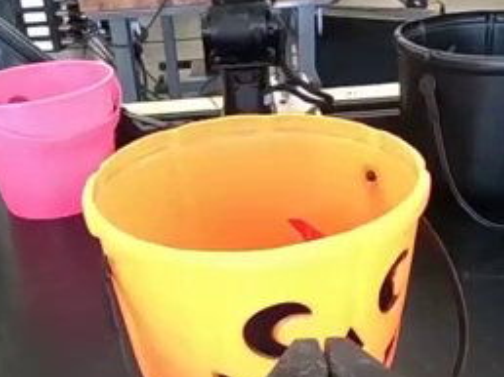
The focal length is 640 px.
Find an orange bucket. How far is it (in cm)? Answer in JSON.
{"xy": [254, 209], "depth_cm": 41.0}
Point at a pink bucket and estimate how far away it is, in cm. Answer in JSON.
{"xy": [43, 167], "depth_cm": 56.5}
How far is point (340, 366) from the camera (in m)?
0.092
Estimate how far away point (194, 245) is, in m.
0.403
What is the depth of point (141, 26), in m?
1.912
